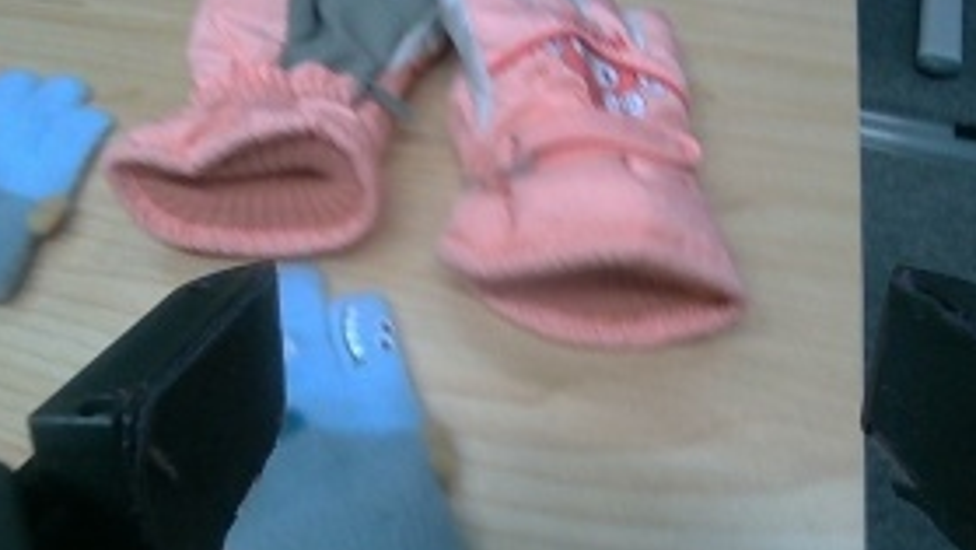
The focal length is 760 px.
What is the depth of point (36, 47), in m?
0.374
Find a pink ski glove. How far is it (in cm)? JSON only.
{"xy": [585, 246], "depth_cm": 22.2}
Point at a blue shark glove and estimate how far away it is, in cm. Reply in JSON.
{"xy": [344, 541], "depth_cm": 19.6}
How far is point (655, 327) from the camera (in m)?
0.252
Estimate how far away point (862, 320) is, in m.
0.260
